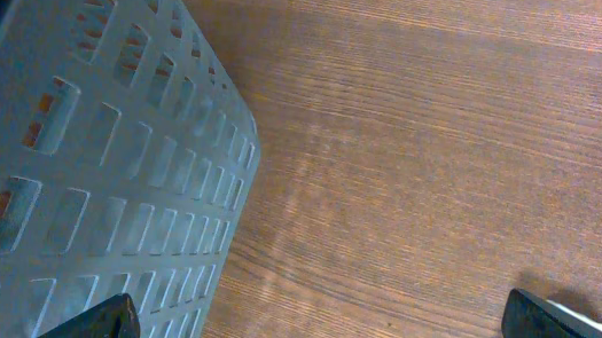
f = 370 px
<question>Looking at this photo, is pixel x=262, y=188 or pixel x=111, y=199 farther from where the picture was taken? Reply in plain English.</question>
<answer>It would be pixel x=262, y=188.</answer>
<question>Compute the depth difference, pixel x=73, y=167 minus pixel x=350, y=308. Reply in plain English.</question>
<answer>I'd say -16.4 cm.</answer>
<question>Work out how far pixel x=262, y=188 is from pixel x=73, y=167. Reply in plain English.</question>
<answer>That's roughly 22.3 cm.</answer>
